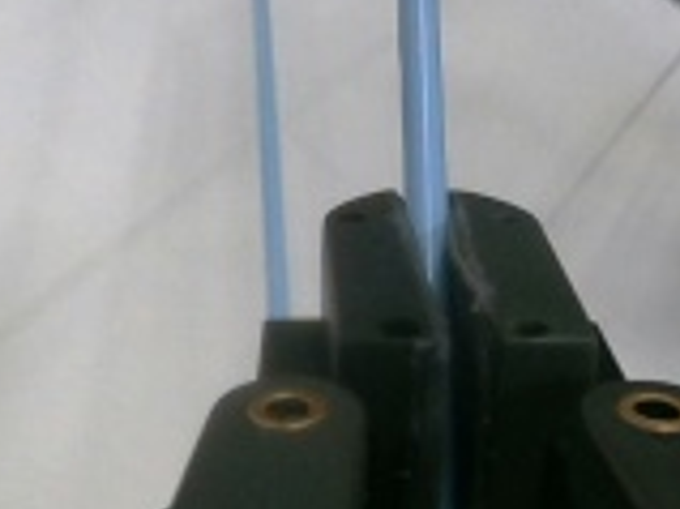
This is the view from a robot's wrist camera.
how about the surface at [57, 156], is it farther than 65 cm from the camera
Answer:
No
